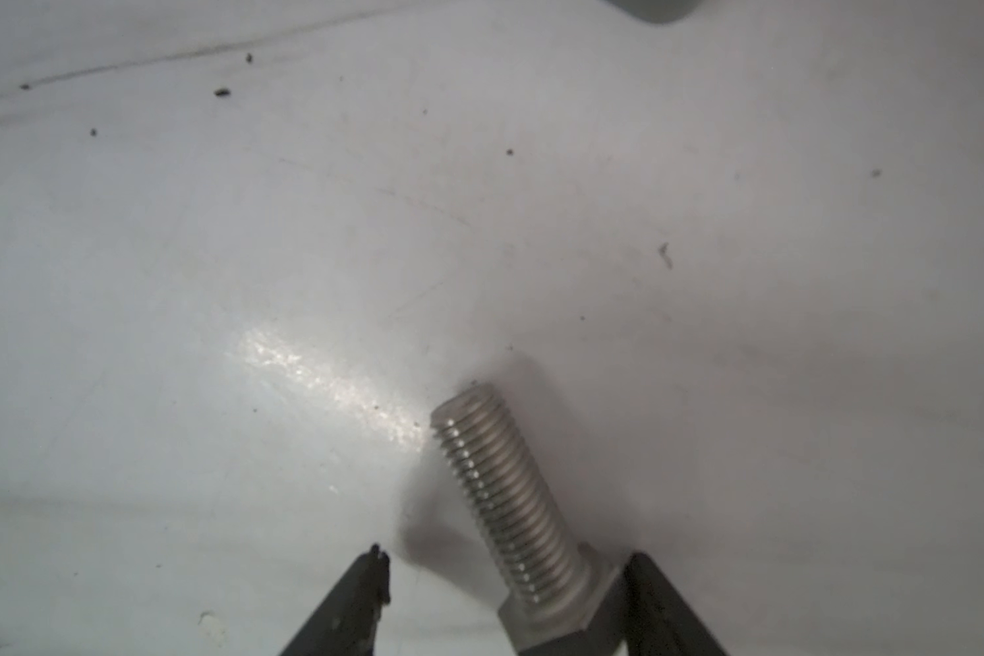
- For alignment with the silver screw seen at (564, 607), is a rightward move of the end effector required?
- Yes.
